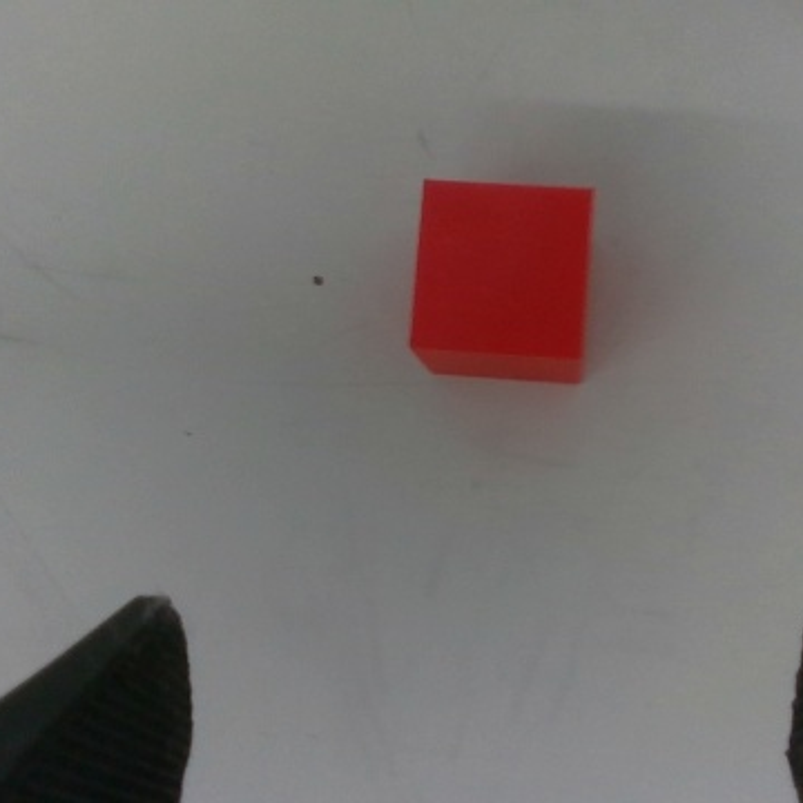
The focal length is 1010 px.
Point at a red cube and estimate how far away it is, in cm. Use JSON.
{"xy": [500, 282], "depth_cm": 27.7}
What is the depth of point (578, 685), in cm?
30.8
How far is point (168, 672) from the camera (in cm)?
11.1
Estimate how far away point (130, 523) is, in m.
0.330
